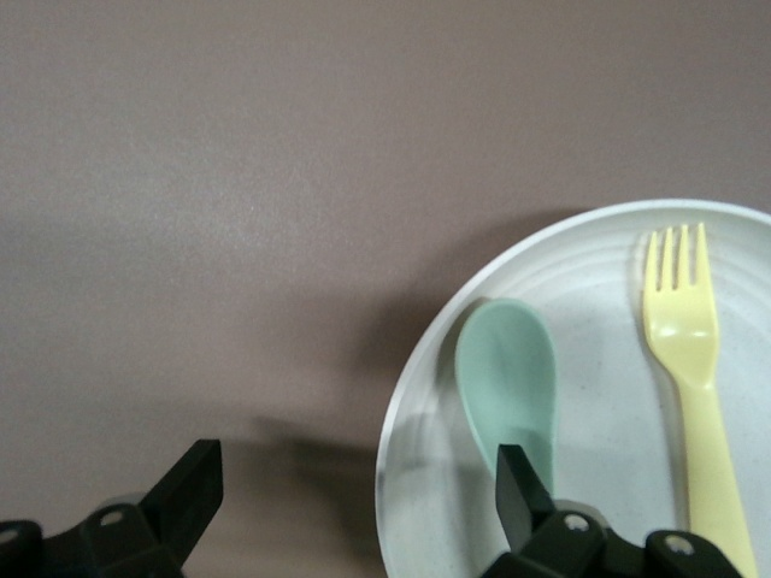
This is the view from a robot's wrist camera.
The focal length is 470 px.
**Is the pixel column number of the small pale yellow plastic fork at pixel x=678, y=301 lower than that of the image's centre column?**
no

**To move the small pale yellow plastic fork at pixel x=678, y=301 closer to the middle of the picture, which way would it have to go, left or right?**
left

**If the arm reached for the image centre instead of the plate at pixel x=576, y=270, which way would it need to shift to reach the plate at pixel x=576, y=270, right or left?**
right

